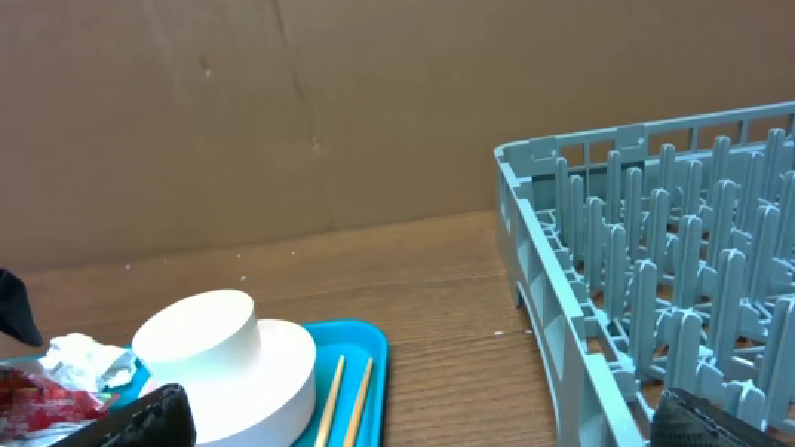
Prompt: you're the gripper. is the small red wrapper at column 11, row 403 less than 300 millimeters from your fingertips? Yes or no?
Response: no

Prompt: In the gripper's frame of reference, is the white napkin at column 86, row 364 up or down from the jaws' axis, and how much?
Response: down: 194 millimeters

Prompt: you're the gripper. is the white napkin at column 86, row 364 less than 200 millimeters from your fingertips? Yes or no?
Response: no

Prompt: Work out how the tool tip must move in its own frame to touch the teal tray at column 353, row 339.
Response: left: 58 millimeters, down: 180 millimeters, forward: 265 millimeters

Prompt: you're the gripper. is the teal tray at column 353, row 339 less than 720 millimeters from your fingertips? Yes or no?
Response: yes

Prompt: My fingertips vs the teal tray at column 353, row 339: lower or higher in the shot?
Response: lower

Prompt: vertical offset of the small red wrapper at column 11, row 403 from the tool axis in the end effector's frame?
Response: down: 190 millimeters

